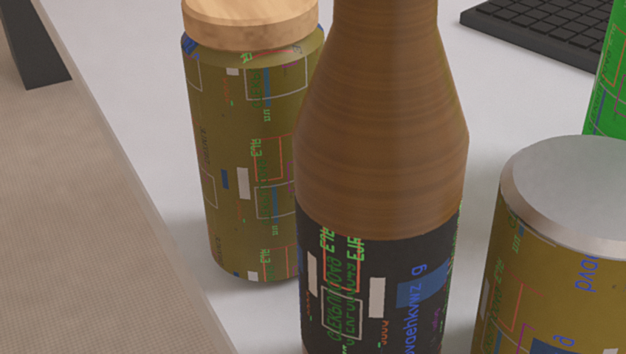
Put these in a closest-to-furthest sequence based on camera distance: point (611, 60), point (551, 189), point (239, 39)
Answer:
point (551, 189)
point (239, 39)
point (611, 60)

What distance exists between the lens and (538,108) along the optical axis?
0.513 meters

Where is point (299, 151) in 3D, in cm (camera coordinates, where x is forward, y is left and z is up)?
(22.5, 0.4, 0.8)

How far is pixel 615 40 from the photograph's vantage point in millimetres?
360

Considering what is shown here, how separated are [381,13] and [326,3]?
0.507m

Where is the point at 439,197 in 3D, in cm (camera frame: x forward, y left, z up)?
(22.1, -4.1, -0.6)

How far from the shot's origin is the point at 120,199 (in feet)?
5.791

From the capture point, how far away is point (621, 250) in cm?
22.8

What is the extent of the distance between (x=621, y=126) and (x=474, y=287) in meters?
0.116

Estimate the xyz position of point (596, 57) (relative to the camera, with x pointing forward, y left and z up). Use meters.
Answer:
(0.547, -0.225, 0.095)

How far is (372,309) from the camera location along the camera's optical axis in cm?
24.3

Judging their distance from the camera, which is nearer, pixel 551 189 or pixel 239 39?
pixel 551 189

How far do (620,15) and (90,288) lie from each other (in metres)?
1.363

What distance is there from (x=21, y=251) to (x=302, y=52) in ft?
4.904

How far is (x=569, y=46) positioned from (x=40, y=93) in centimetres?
199.6

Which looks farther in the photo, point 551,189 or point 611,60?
point 611,60

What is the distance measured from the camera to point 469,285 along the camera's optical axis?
1.201 feet

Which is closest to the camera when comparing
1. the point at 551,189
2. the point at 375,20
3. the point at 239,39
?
the point at 375,20

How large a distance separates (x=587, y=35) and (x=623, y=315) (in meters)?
0.388

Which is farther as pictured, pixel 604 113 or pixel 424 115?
pixel 604 113

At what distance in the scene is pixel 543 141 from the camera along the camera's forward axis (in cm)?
27.8

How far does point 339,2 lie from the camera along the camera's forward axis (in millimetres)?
200

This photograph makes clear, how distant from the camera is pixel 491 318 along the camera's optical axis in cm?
28.4
